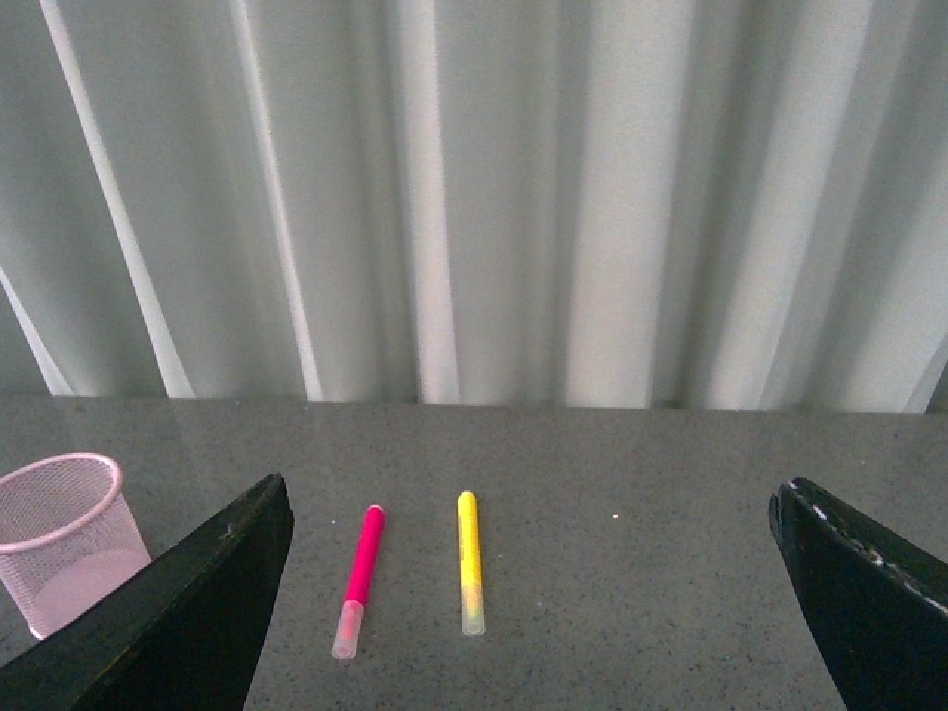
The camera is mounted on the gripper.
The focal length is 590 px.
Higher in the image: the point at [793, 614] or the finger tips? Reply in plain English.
In the image, the finger tips appear higher than the point at [793, 614].
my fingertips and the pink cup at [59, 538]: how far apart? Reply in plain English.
The distance from the fingertips to the pink cup at [59, 538] is 37.0 cm.
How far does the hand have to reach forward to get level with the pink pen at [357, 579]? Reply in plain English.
The gripper's remaining advance to be level with the pink pen at [357, 579] is 21.8 cm.
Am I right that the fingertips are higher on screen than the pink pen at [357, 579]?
Yes.
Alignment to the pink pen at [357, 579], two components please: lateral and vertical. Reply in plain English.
In the plane perpendicular to the gripper's axis, the tool must move to align with the pink pen at [357, 579] by 9.5 cm left and 28.5 cm down.
